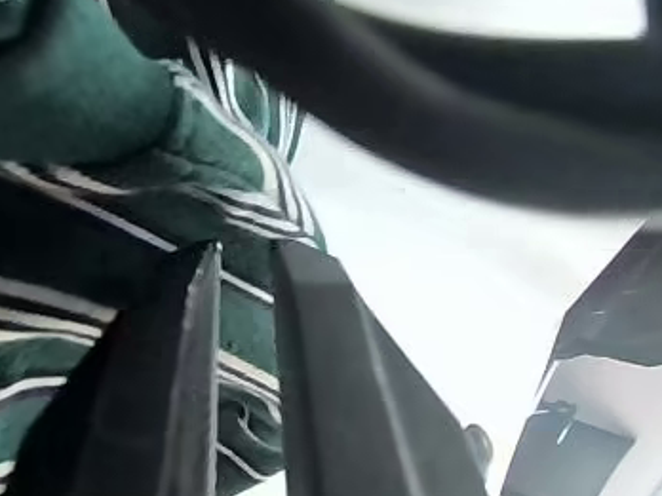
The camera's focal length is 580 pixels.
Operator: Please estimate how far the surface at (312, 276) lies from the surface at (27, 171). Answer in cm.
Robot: 4.5 cm
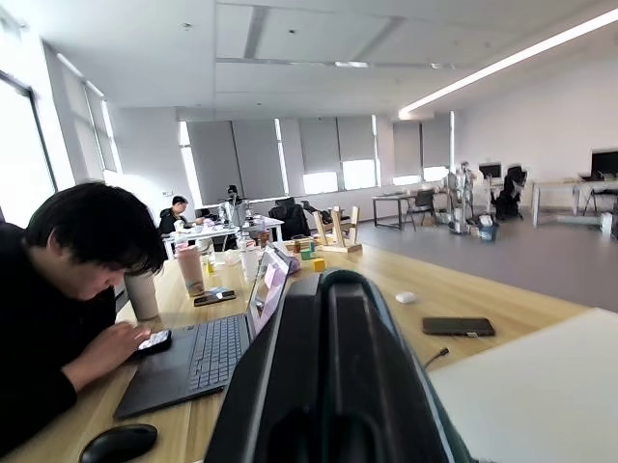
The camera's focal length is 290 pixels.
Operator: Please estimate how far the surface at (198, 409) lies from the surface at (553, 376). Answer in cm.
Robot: 56.2 cm
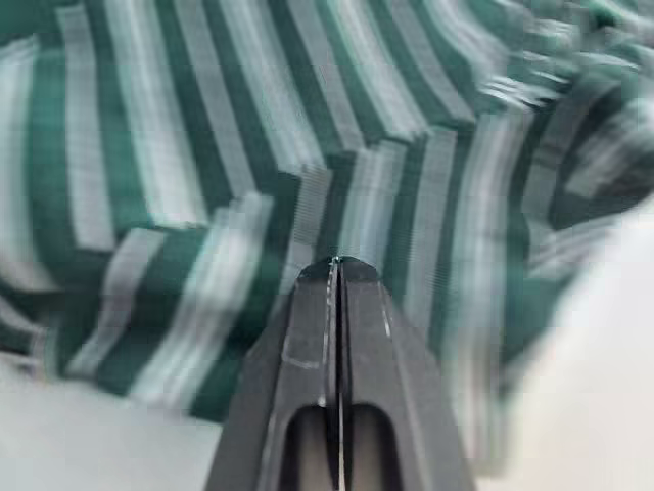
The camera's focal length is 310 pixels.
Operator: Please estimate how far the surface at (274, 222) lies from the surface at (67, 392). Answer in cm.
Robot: 8.9 cm
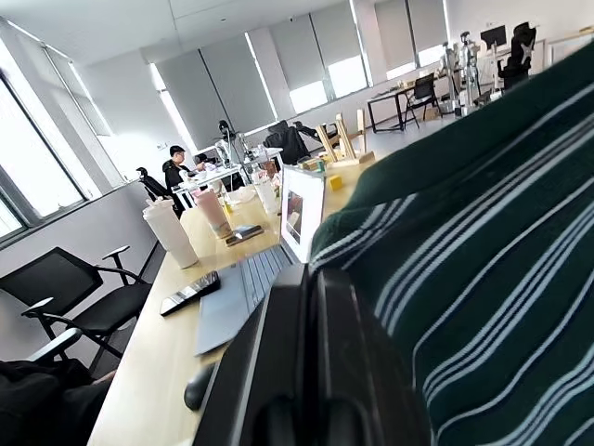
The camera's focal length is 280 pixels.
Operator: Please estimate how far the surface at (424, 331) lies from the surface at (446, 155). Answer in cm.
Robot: 7.1 cm
